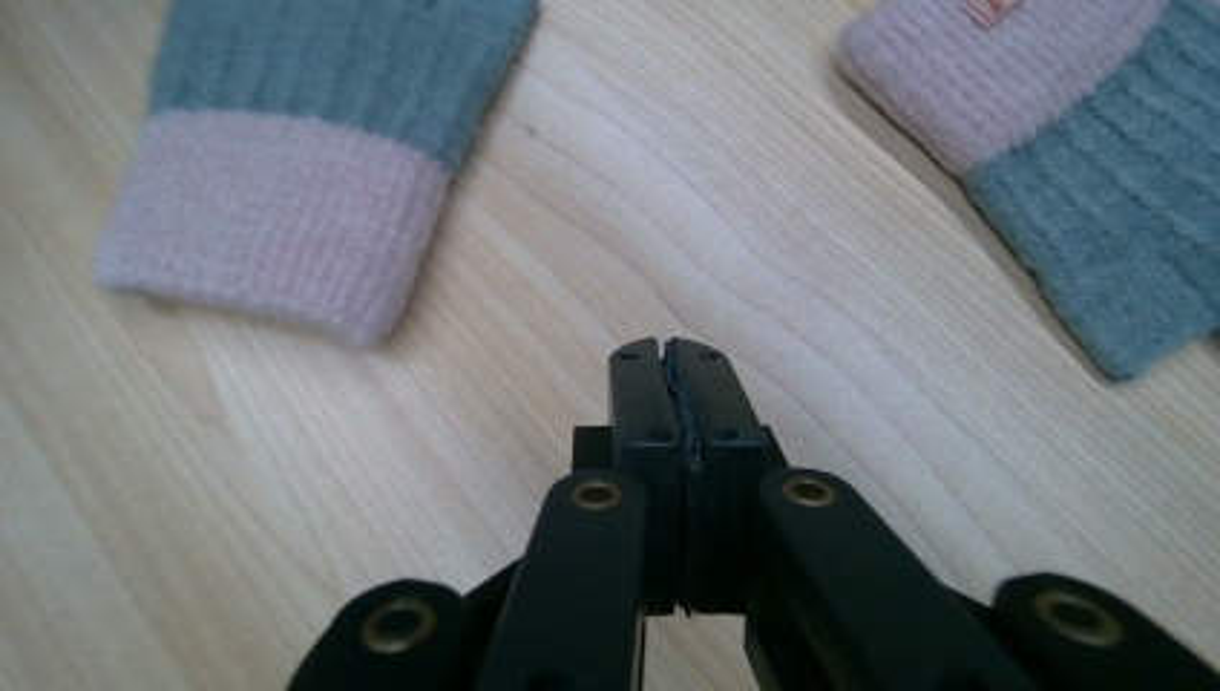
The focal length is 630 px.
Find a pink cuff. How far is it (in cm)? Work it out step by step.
Location: (271, 223)
Edge pixels: (126, 183), (420, 251)
Span in the image = √((420 − 126)² + (251 − 183)²) = 302 px
Actual span ≈ 8.0 cm
Distance from the camera = focal length × actual span ÷ span in the image = 630 × 8.0 ÷ 302 = 16.7 cm
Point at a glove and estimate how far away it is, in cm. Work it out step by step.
Location: (320, 99)
Edge pixels: (151, 93), (446, 182)
Span in the image = √((446 − 151)² + (182 − 93)²) = 308 px
Actual span ≈ 8.8 cm
Distance from the camera = focal length × actual span ÷ span in the image = 630 × 8.8 ÷ 308 = 18.0 cm
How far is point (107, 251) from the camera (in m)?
0.157
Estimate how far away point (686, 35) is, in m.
0.182
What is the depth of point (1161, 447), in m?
0.151
